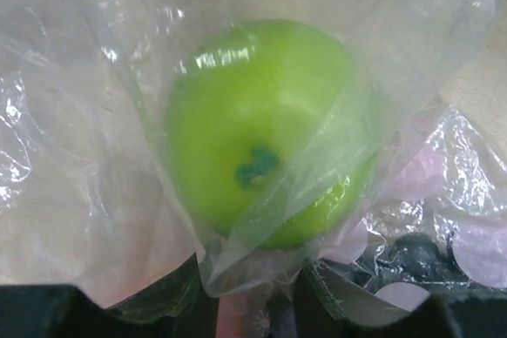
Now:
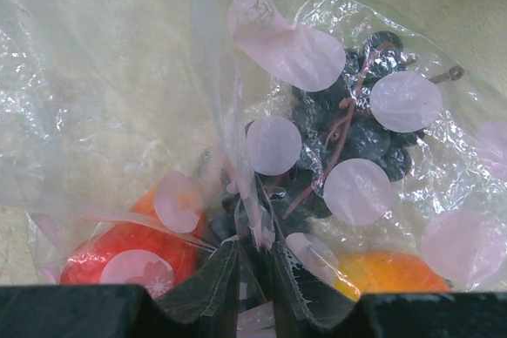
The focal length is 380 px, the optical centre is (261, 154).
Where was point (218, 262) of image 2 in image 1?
on the gripper
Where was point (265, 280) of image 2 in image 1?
moved
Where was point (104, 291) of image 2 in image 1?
on the gripper
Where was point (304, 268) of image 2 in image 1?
on the gripper
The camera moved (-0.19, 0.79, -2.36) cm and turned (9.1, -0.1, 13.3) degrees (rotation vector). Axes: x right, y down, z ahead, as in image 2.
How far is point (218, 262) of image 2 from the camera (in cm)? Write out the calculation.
In image 1: it moves with the camera, so can't triangulate
Depth ≈ 11.0 cm
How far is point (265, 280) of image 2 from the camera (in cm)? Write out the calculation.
In image 1: it moved, so can't triangulate
Depth ≈ 13.6 cm
